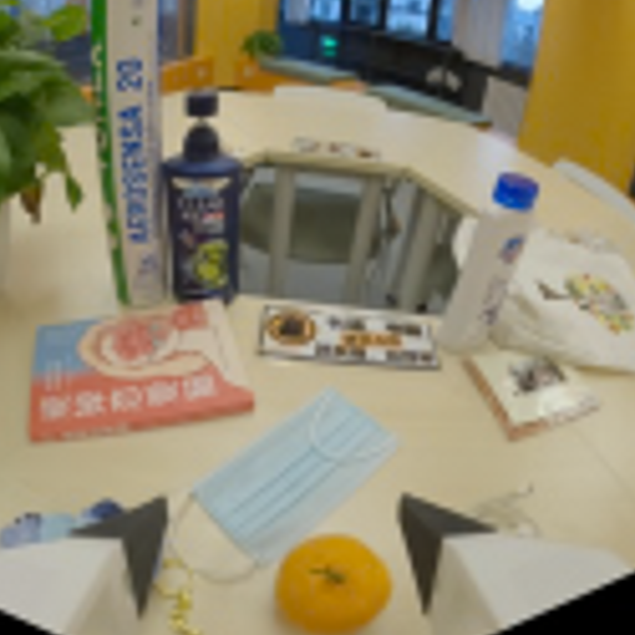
Query: What's the depth of the spot at pixel (363, 144) in this frame?
Result: Its depth is about 1.04 meters.
Query: Which of the spot at pixel (266, 17) and the spot at pixel (571, 139) is at the greater distance from the camera?
Result: The spot at pixel (266, 17) sits farther back.
Query: As seen in the photo, which lies farther from the camera: the spot at pixel (541, 505) or the spot at pixel (571, 175)?
Result: the spot at pixel (571, 175)
Query: what is distance between the spot at pixel (236, 337) and the spot at pixel (541, 505)
Result: I'd say 0.36 meters.
Query: How far into the scene is the spot at pixel (236, 337), counting from the camera?
Result: It's roughly 0.47 meters from the lens.
Query: Estimate the distance from the camera to the spot at pixel (195, 2).
Result: About 3.64 meters from the camera.
Query: Kindly provide the distance between the spot at pixel (363, 144) and the spot at pixel (266, 17).
Result: Best guess: 3.99 meters.
